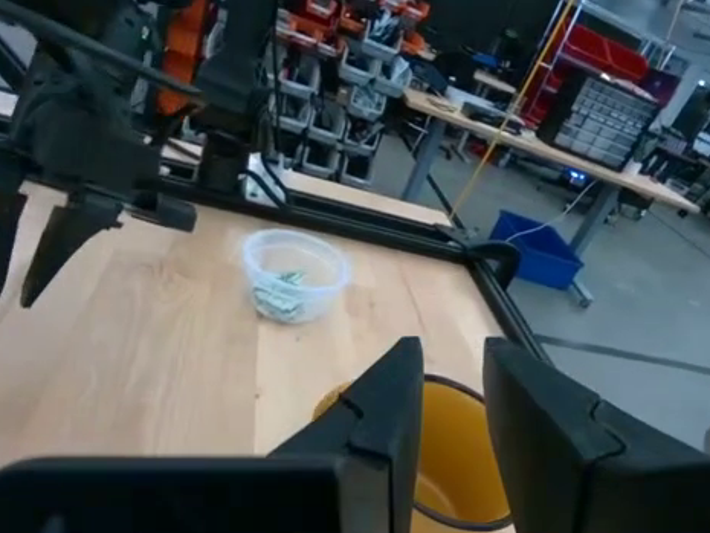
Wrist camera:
i need the depth for the surface at x=551, y=179
(Unit: meters) Just the number.
=> 4.74
i need the depth for the surface at x=275, y=388
(Unit: meters) Just the number.
=> 0.41
i need the depth for the surface at x=280, y=251
(Unit: meters) Just the number.
=> 0.52
i need the depth for the surface at x=700, y=362
(Unit: meters) Just the number.
=> 2.71
i need the depth for the surface at x=646, y=292
(Unit: meters) Just the number.
=> 3.38
